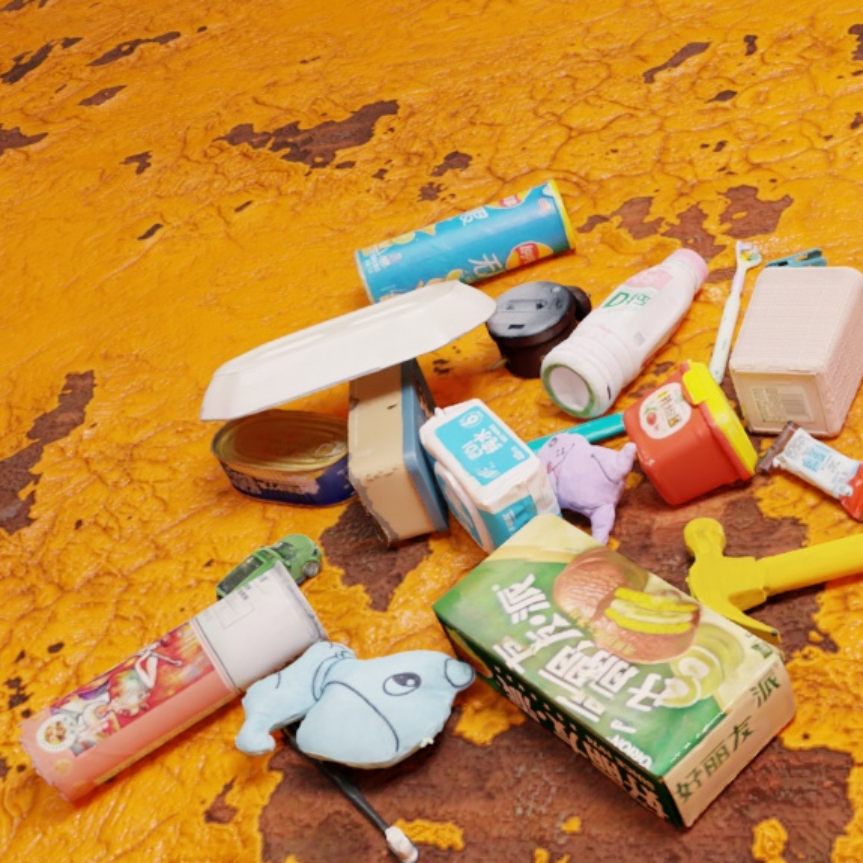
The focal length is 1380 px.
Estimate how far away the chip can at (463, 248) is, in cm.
136.6
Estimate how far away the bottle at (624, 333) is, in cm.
119.9
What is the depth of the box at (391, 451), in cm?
113.3
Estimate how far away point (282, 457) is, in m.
1.171
